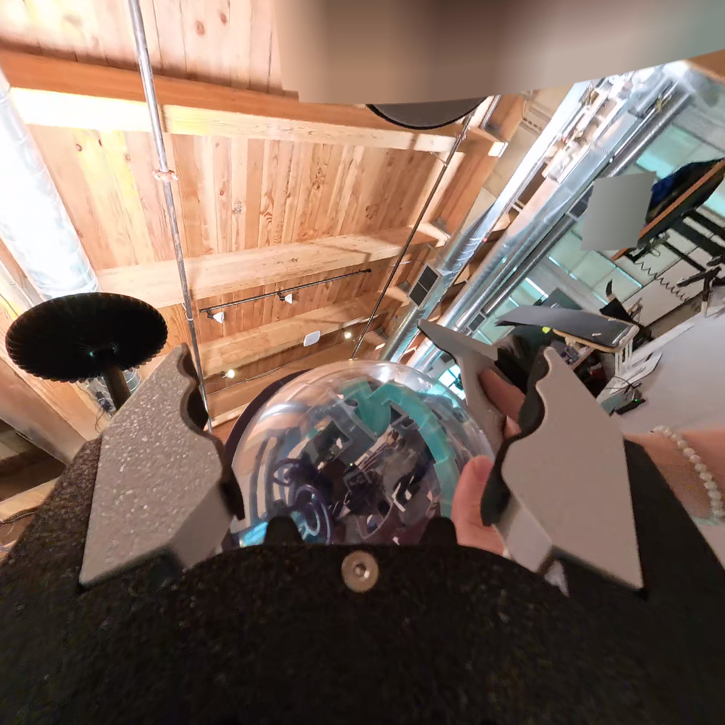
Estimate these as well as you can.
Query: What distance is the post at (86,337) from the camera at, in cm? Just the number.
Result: 95.9
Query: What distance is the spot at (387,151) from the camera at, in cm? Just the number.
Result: 311.1
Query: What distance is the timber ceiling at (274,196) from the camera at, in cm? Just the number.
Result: 273.5
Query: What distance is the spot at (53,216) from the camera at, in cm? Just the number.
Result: 131.0
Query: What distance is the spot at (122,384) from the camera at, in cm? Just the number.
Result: 95.3
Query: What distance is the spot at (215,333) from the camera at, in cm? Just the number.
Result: 365.0
